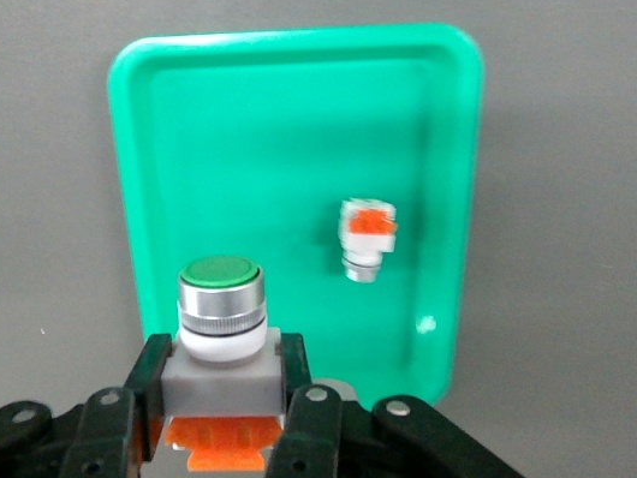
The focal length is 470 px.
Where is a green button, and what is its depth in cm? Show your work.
Location: (219, 272)
Endpoints: (182, 272), (257, 272)
Span in pixels = 257 - 182 = 75 px
Actual span ≈ 2.5 cm
Depth = focal length * actual span / span in pixels = 470 * 2.5 / 75 = 15.7 cm
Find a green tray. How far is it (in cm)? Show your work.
Location: (245, 132)
Endpoints: (129, 227), (469, 211)
Span in pixels = sqrt((469 - 129)^2 + (227 - 211)^2) = 340 px
Actual span ≈ 26.2 cm
Depth = focal length * actual span / span in pixels = 470 * 26.2 / 340 = 36.2 cm
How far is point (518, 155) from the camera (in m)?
0.370
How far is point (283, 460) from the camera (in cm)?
8.7
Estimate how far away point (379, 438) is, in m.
0.106
